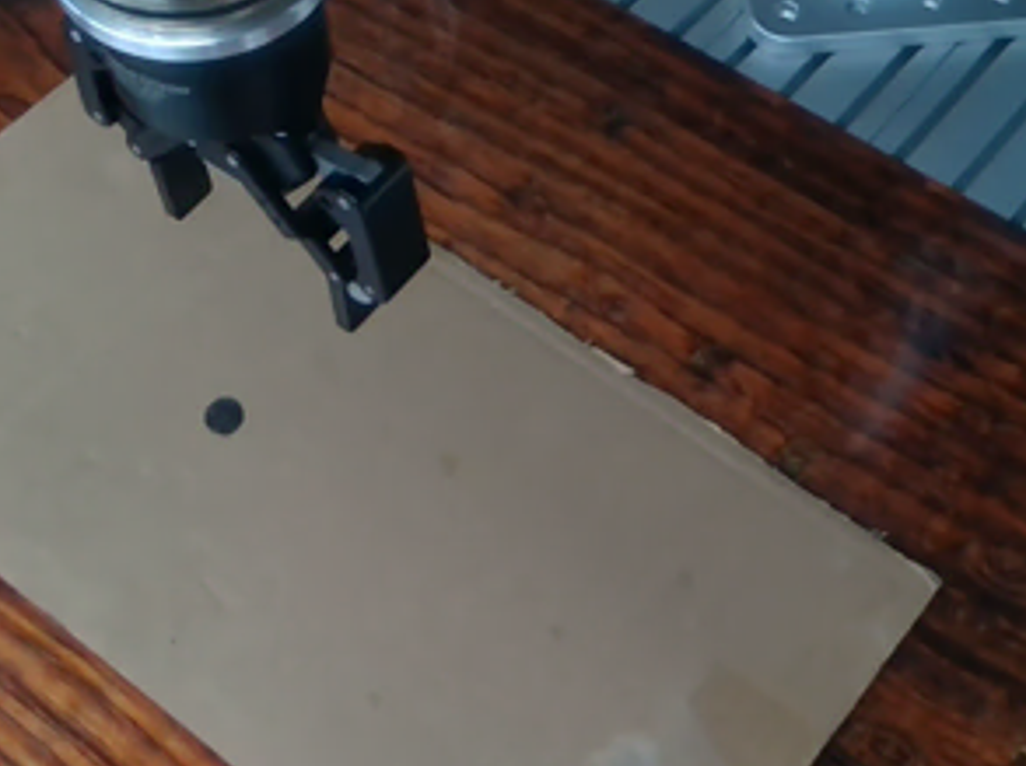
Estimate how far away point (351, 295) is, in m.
0.609
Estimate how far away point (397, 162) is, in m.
0.546
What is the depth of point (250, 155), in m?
0.559
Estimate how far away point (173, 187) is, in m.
0.642
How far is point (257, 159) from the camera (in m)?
0.561
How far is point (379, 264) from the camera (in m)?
0.565
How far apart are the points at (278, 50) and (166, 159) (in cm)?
13.6
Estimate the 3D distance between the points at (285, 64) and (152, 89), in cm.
4.3
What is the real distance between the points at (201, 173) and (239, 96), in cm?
14.5
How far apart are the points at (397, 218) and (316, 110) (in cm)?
4.6
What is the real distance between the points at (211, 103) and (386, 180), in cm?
6.4
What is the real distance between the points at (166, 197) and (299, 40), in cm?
15.3
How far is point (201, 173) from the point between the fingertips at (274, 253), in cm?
4.5
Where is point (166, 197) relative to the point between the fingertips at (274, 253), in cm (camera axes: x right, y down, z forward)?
-4.3, -2.2, -0.2
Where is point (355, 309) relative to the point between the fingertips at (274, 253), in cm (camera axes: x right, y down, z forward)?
3.6, 2.4, -3.0
